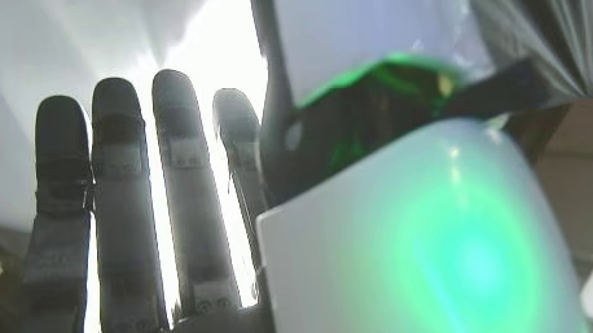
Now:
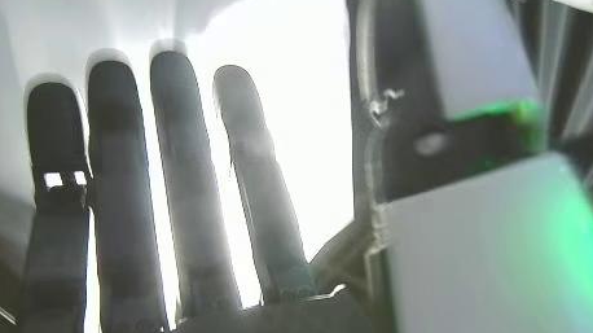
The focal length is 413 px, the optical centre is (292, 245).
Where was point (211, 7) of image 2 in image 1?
[180, 7]
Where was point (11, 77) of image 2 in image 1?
[16, 138]
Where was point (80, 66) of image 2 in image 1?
hidden
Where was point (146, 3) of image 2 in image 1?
[115, 28]
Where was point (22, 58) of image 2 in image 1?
[21, 119]
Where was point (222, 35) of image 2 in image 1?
[200, 31]
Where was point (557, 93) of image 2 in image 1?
out of view
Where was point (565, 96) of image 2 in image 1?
out of view
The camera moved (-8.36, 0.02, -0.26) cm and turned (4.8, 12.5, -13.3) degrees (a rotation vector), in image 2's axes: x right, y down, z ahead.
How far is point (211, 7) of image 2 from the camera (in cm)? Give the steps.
In image 1: (180, 7)
Lens distortion: too large to triangulate
Estimated depth ≈ 51.6 cm
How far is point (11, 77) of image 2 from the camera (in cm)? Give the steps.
In image 1: (16, 138)
Lens distortion: too large to triangulate
Estimated depth ≈ 35.6 cm
